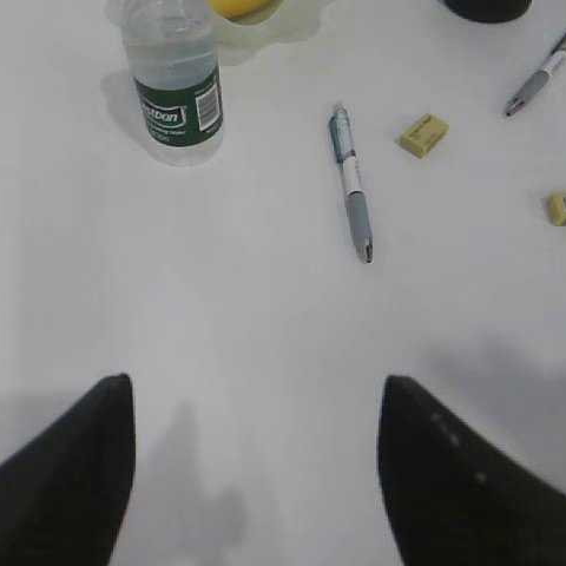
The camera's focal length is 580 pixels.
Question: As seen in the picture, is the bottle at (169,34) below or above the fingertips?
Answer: above

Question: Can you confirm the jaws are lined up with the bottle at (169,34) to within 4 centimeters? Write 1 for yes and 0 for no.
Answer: 0

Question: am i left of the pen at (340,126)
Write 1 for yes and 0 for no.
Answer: 1

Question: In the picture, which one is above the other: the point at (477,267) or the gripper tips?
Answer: the point at (477,267)

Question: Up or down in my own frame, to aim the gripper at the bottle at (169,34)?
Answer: up

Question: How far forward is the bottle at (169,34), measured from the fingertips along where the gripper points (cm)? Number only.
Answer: 27.2

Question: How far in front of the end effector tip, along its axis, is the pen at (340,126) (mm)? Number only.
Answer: 344

